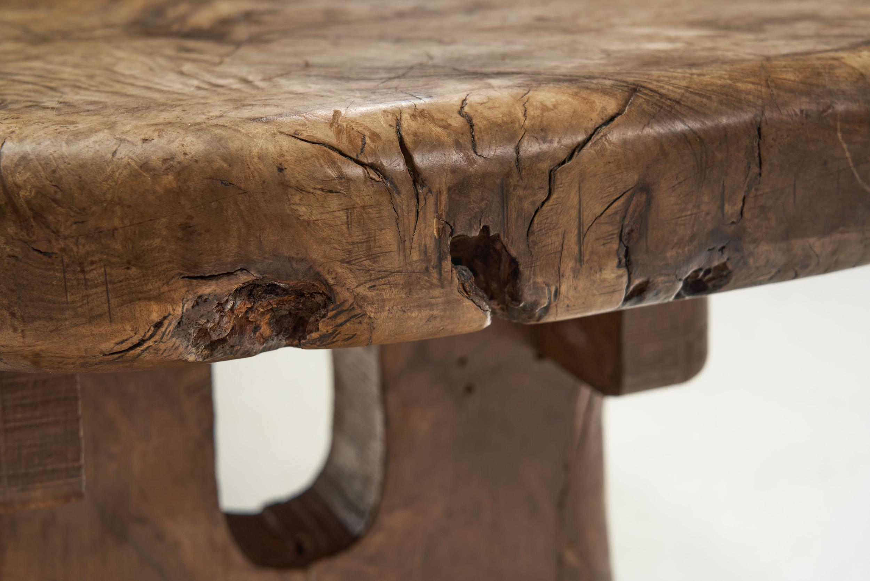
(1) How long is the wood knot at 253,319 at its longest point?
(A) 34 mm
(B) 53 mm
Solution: B
